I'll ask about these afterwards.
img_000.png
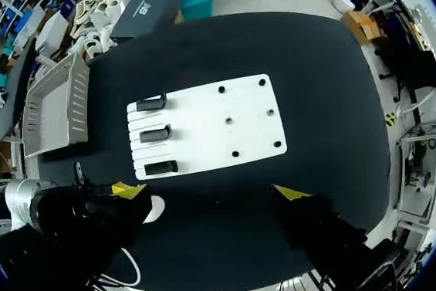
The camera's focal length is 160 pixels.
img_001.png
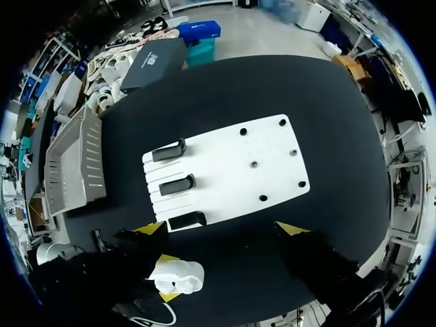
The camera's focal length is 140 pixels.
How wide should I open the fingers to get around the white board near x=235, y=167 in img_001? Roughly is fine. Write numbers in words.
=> Sixteen centimetres
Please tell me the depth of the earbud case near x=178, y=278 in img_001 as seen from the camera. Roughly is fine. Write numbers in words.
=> Nine centimetres
